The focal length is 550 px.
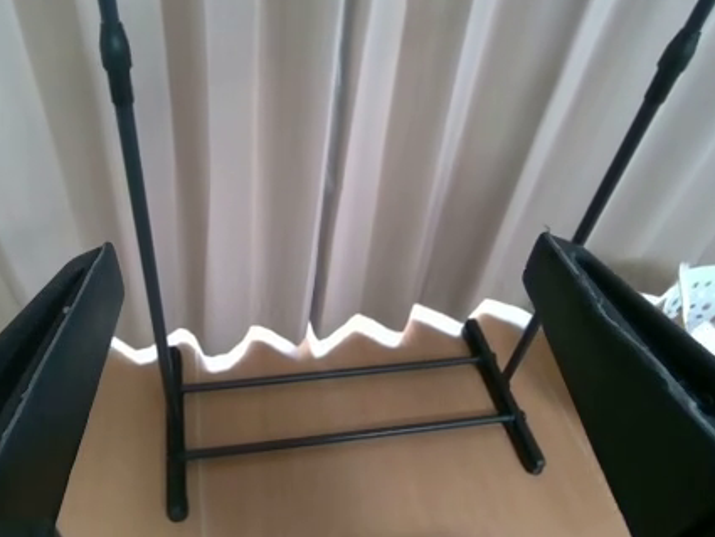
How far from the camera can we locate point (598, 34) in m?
0.994

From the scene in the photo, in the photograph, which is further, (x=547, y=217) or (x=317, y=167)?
(x=547, y=217)

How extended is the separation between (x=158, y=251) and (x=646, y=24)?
973mm

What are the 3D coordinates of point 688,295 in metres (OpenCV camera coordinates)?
(0.711, 0.060, 1.287)

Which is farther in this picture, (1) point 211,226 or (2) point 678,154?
(2) point 678,154

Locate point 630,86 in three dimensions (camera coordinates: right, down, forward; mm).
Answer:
(496, -335, 1091)

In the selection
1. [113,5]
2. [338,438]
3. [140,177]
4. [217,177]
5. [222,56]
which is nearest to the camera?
[113,5]

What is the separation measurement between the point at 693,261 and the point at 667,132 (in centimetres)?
48.8

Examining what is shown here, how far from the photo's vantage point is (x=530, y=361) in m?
1.440

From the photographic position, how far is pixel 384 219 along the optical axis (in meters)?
1.186

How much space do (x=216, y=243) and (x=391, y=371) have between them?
1.784ft

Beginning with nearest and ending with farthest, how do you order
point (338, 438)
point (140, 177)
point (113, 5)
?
point (113, 5), point (140, 177), point (338, 438)

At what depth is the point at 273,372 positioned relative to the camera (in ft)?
4.262

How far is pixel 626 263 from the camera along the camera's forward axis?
144.6 cm

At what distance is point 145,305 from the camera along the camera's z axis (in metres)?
1.174

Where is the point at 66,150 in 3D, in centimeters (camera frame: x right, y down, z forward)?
(-49.2, -20.1, 88.1)

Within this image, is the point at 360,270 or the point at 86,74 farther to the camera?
the point at 360,270

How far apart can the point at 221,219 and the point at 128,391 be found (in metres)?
0.493

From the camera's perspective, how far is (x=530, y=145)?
1.102m

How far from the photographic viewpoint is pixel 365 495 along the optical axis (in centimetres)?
112.1

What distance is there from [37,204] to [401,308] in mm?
823

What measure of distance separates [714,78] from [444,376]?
0.801 m

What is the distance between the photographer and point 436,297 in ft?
4.724
